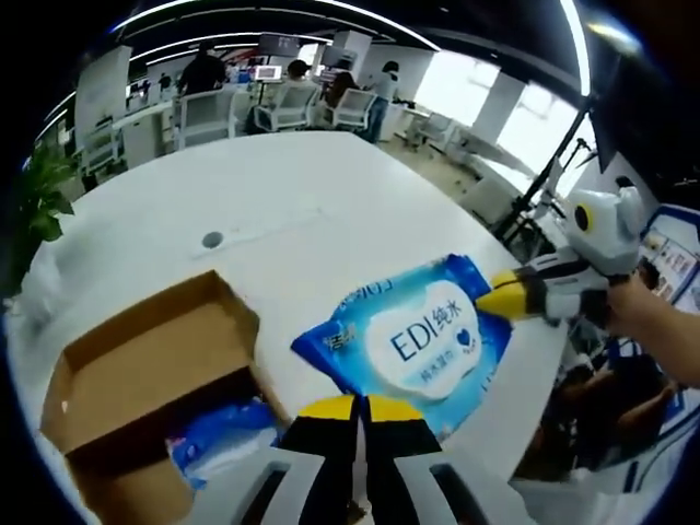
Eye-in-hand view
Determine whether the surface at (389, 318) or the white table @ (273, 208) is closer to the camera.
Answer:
The nearer one is the surface at (389, 318).
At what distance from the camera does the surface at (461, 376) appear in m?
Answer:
Looks like 0.146 m.
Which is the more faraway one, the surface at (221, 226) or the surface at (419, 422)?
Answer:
The surface at (221, 226), by depth.
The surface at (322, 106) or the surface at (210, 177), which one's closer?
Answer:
That would be the surface at (210, 177).
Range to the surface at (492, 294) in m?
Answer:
I'd estimate 0.182 m.
